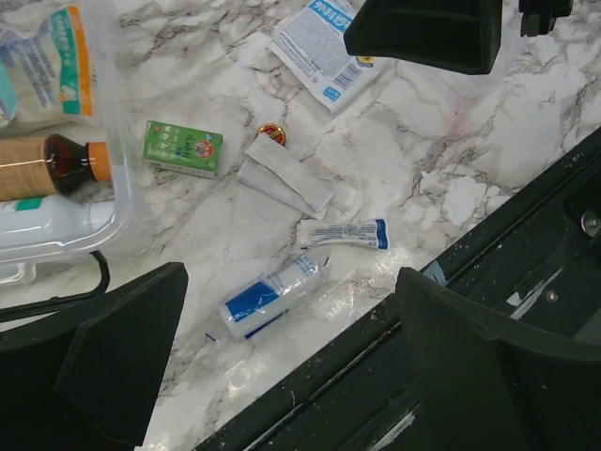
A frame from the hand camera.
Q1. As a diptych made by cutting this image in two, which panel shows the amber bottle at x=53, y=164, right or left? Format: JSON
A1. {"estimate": "left"}

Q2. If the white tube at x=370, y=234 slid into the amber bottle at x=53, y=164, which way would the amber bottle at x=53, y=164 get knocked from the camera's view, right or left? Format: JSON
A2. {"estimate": "left"}

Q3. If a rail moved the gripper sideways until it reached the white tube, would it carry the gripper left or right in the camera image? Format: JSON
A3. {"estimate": "right"}

